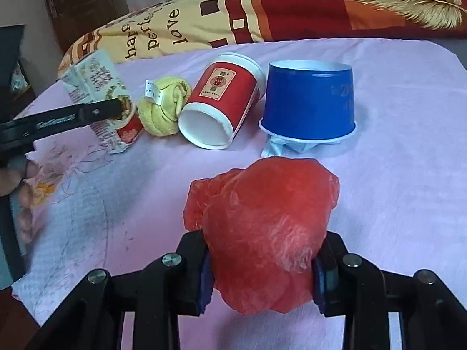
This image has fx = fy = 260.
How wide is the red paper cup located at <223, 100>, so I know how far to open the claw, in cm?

5.4 cm

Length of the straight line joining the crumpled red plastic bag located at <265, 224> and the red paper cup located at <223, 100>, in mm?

152 mm

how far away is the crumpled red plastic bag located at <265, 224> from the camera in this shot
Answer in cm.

8.3 cm

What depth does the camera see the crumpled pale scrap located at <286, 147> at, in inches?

8.2 in

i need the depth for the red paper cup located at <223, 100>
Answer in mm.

217 mm

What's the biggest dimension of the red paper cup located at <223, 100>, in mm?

101 mm

